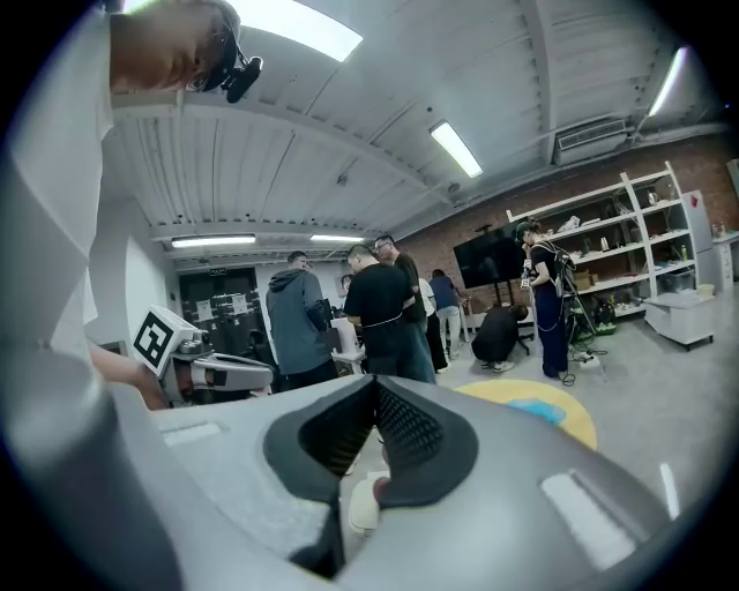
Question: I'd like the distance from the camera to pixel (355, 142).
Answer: Roughly 147.0 centimeters from the viewpoint.

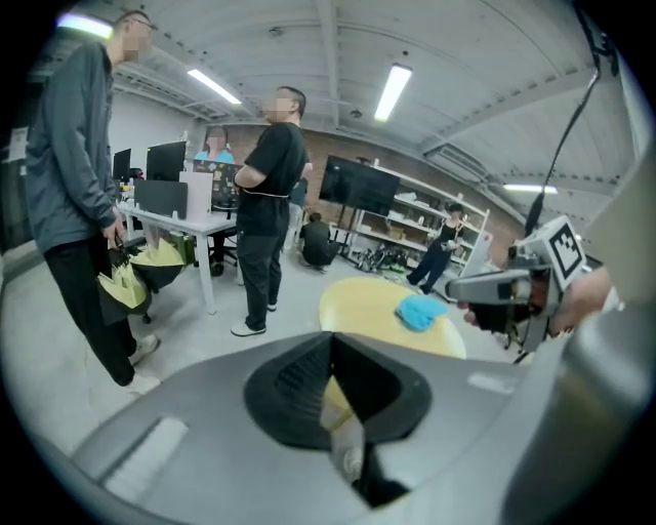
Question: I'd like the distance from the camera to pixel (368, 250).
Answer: Roughly 265.9 centimeters from the viewpoint.

